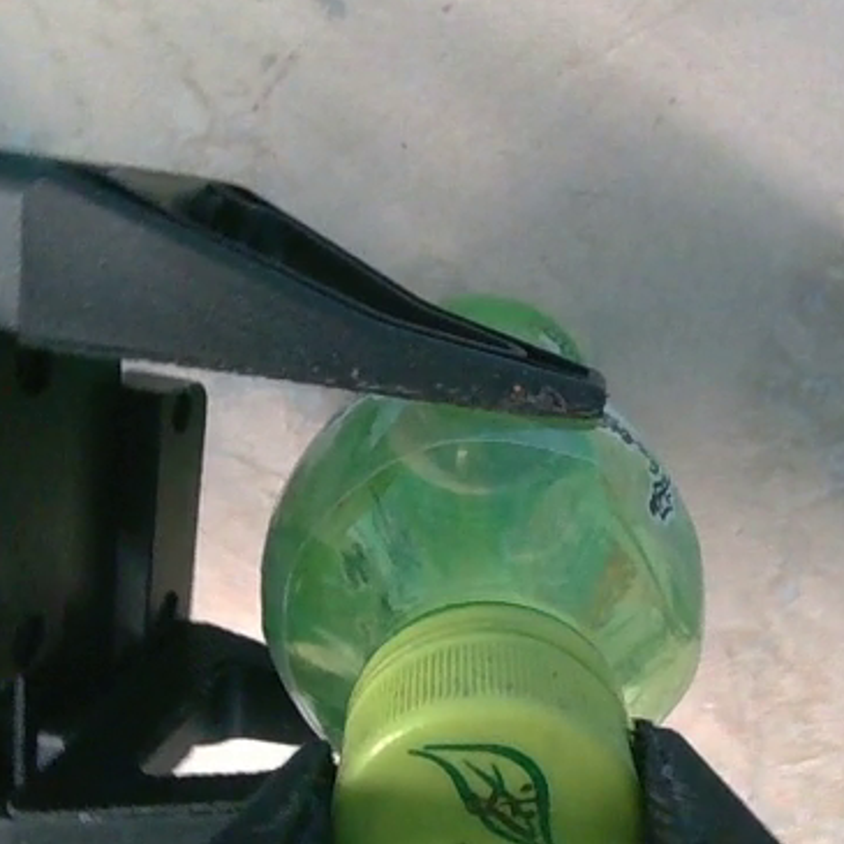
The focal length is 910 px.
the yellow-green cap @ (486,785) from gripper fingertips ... 12 millimetres
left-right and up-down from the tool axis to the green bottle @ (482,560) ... 1 millimetre left, 12 millimetres up
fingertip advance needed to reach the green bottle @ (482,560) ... 25 millimetres
